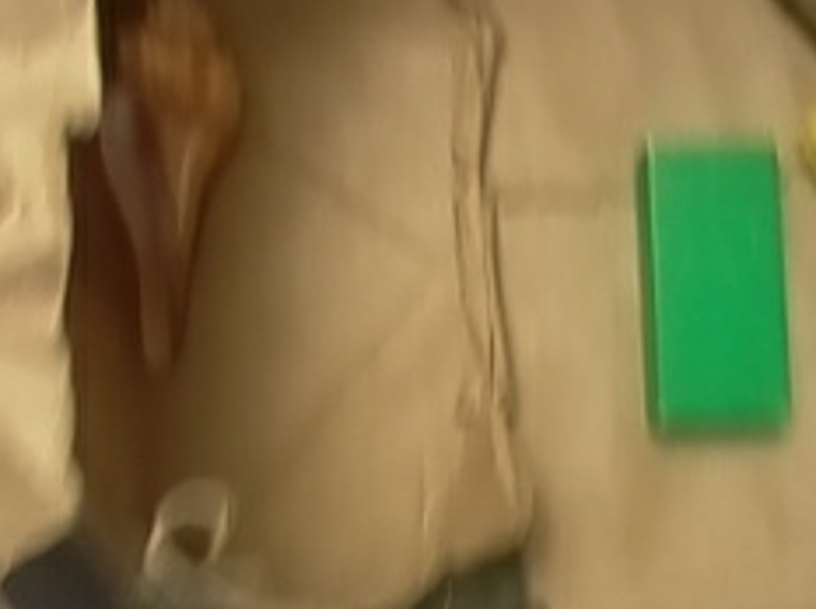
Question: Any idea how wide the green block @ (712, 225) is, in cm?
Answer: I'd put it at 2.9 centimeters.

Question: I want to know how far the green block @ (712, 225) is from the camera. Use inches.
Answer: Looks like 9.7 inches.

